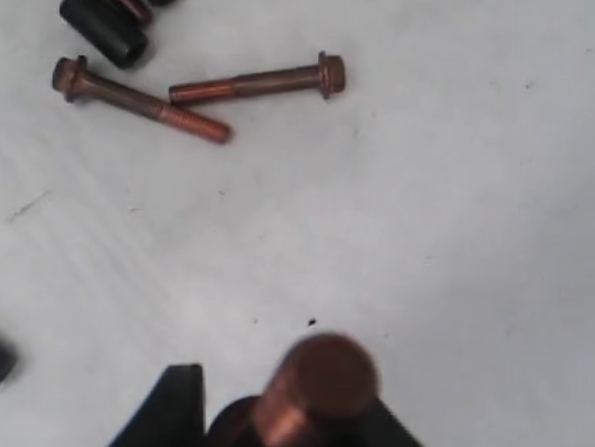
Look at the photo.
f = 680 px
- closer one? point [447, 43] / point [223, 444]
- point [223, 444]
- What distance separates point [483, 21] from the camera (millimetres)? A rough figure will do. Write numbers in words.
- three hundred nine millimetres
- Please tell me the depth of point [18, 165] as seen from the camera. I need it in millimetres. A rough figure will do. Write numbers in words.
- two hundred seventy-nine millimetres
- How distant is point [462, 309] from point [26, 368] (millimetres)? A rough figure will do. Write numbers in words.
- one hundred eighty-four millimetres
- How far away from the viewer does point [462, 309] sit (millimetres)? A rough figure will do. Write numbers in words.
- two hundred ninety-six millimetres
- Give me the range from the camera to point [525, 114]. I need it in millimetres. A rough figure will do. Write numbers in words.
- three hundred seven millimetres
- Taking depth into account, what's the distance between point [223, 444] and point [447, 43] (millimetres)? A rough figure will do. Write numbers in words.
- two hundred forty-two millimetres
